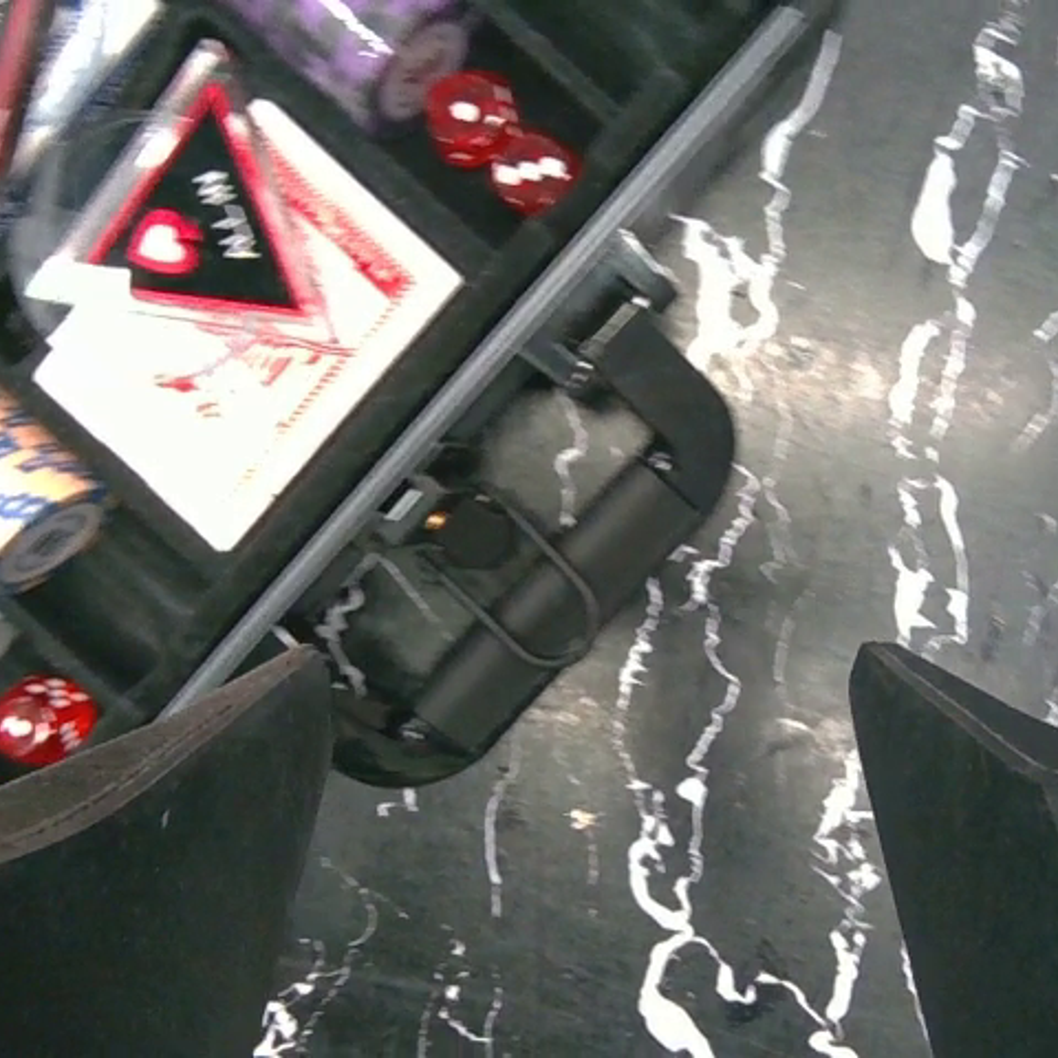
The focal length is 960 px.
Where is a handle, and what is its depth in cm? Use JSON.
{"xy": [419, 739], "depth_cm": 24.7}
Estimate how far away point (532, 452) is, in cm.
26.0
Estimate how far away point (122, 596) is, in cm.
25.9
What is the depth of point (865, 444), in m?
0.254
